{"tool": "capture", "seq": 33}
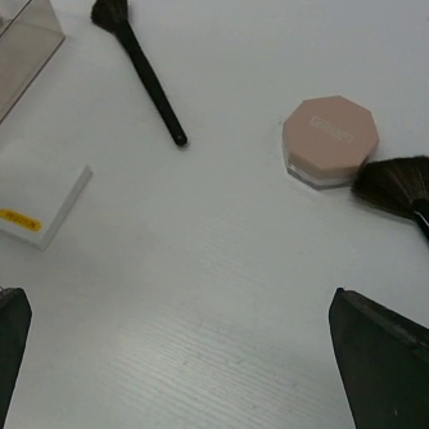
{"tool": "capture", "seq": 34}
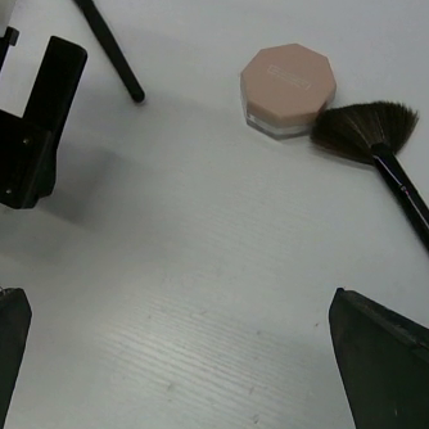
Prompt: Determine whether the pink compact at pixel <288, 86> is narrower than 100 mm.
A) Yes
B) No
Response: A) Yes

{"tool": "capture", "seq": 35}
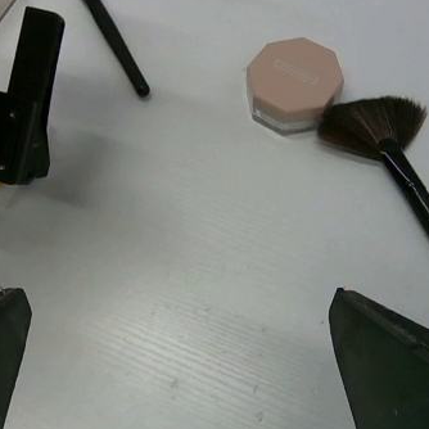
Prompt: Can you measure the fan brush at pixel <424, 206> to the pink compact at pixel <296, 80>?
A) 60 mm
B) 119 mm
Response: B) 119 mm

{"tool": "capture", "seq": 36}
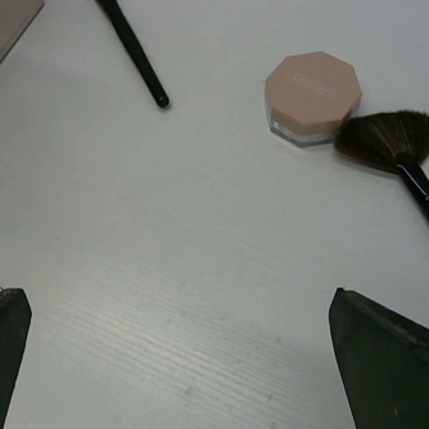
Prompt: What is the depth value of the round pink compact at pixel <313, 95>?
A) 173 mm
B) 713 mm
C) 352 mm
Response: C) 352 mm

